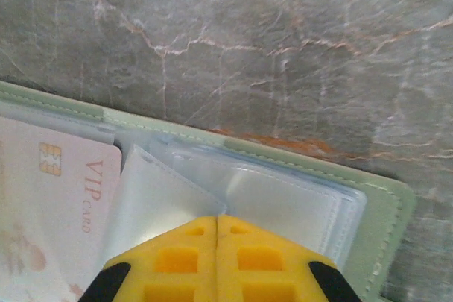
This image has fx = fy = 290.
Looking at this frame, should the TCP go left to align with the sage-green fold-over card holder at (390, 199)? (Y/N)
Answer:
N
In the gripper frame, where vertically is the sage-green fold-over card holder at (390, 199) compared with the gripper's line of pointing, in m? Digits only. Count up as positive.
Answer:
0.012
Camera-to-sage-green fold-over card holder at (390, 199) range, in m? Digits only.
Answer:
0.088
